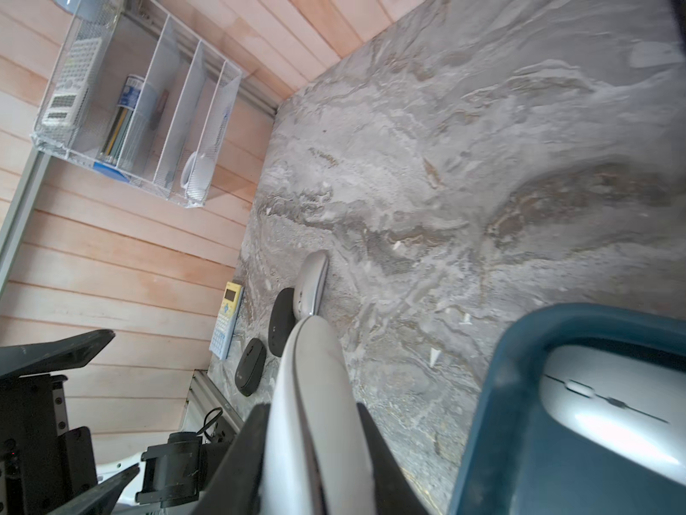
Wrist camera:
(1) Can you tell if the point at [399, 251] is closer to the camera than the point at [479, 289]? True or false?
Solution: false
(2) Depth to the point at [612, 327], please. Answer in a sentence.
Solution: The distance between the lens and the point at [612, 327] is 19.5 cm.
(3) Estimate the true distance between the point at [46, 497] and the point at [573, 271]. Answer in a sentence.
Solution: The vector from the point at [46, 497] to the point at [573, 271] has a length of 42.8 cm.
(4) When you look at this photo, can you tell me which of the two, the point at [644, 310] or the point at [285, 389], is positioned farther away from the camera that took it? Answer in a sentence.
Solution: Out of the point at [644, 310] and the point at [285, 389], the one further from the camera is the point at [644, 310].
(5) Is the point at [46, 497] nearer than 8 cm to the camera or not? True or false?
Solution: false
